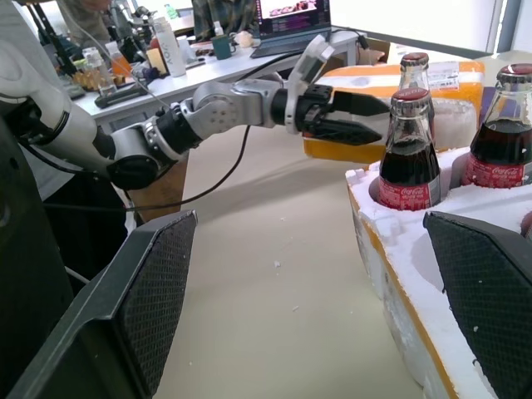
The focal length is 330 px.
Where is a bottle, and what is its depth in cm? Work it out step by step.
Position in the image: (409, 179)
Endpoints: (409, 88), (409, 209)
Size in the image = 209 - 88 = 121 px
Physical size ≈ 9.7 cm
Depth = focal length × physical size / size in the image = 330 × 9.7 / 121 = 26.5 cm
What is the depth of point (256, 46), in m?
1.581
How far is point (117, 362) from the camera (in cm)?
6.0
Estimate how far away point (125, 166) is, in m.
0.455
